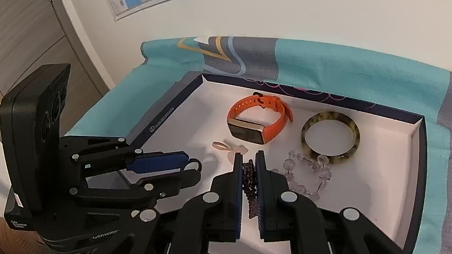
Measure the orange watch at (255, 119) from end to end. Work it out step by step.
Actual size ≈ 6.7 cm
Edges: (235, 137), (279, 98)
Size in pixels = √((279 - 235)² + (137 - 98)²) = 59 px
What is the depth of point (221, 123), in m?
0.250
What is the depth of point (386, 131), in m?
0.174
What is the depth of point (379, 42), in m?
0.205
